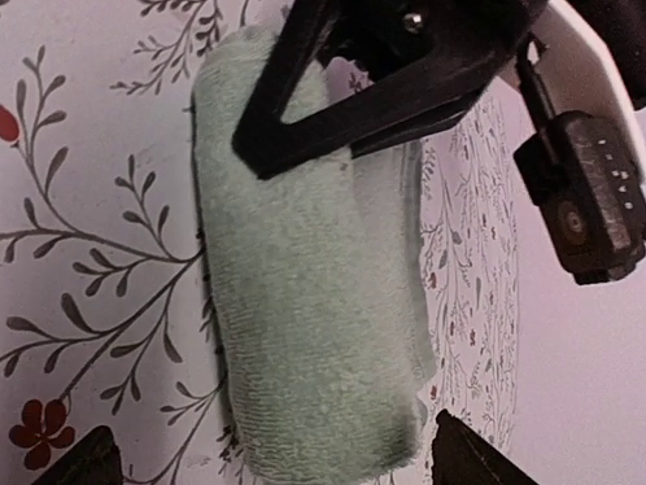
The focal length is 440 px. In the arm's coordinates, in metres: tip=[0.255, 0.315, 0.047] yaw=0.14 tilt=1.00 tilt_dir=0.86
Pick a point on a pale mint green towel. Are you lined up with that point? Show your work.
Pale mint green towel: at (314, 245)
Going straight down, the gripper lands at: (167, 414)
Offset right in the picture ≈ 0.019 m
Offset up in the picture ≈ 0.049 m
Picture right, in the arm's axes = (cos(yaw), sin(yaw)) = (cos(0.14), sin(0.14)) = (0.990, 0.140)
Picture up, in the arm's axes = (-sin(yaw), cos(yaw)) = (-0.140, 0.990)
Move = offset right · picture right + offset up · picture up = 0.019 · (0.990, 0.140) + 0.049 · (-0.140, 0.990) = (0.012, 0.051) m
Goal = tip + move = (0.255, 0.315) + (0.012, 0.051) = (0.267, 0.366) m
Length of the move = √(0.012² + 0.051²) = 0.052 m
Lined up (within 0.02 m)? 0.052 ≥ 0.02, so no
